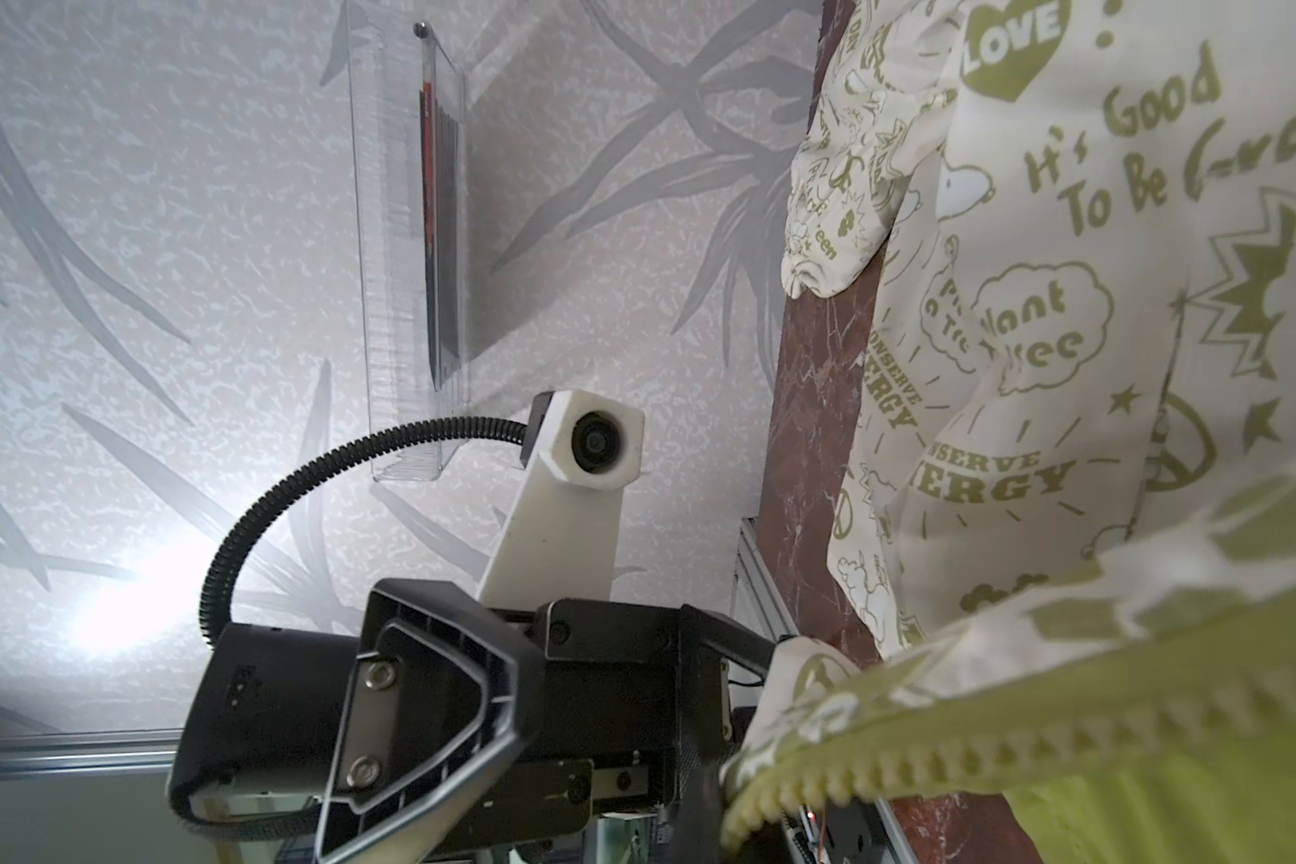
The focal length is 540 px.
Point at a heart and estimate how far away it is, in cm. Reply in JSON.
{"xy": [1015, 30], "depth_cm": 14.2}
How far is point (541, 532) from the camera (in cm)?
19.1
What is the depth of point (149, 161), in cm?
48.8
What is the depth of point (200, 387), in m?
0.55
